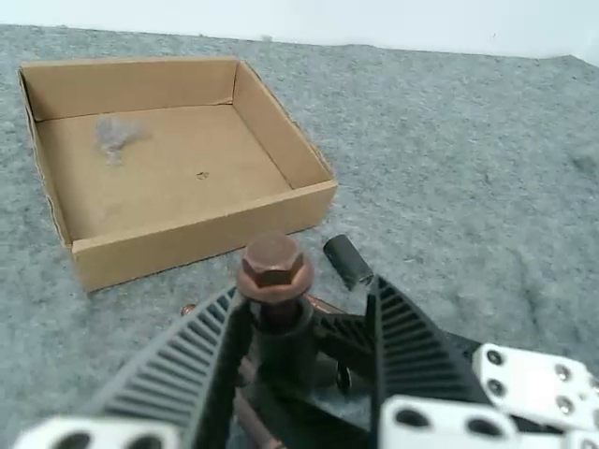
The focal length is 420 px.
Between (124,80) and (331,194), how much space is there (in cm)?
16.6

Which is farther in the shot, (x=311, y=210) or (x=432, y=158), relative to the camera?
(x=432, y=158)

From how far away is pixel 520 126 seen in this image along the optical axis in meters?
0.39

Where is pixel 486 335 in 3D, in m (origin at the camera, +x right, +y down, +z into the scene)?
(0.106, 0.061, 0.240)

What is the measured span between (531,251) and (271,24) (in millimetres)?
313

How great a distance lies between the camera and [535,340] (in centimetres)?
24.4

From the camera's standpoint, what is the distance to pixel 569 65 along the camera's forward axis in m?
0.51

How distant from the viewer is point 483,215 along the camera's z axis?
11.87 inches

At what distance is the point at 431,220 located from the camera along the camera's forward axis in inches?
11.33

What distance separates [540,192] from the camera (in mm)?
335

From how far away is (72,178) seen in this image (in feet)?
0.84

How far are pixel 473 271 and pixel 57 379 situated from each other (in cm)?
23.3

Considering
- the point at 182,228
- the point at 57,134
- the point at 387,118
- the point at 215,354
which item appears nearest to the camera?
the point at 215,354

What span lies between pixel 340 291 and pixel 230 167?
115mm

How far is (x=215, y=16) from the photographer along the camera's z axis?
1.310ft

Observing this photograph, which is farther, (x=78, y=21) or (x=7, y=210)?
(x=78, y=21)

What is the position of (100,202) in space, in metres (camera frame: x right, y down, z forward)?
(-0.117, -0.015, 0.250)

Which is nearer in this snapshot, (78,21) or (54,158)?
(54,158)

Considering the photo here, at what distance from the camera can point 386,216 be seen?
11.18 inches

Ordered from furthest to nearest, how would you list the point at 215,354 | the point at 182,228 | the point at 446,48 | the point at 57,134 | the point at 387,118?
1. the point at 446,48
2. the point at 387,118
3. the point at 57,134
4. the point at 182,228
5. the point at 215,354

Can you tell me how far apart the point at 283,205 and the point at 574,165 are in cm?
28.5

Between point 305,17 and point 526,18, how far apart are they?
0.28 meters

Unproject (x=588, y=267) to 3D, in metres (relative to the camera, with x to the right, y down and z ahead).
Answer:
(0.197, 0.028, 0.289)
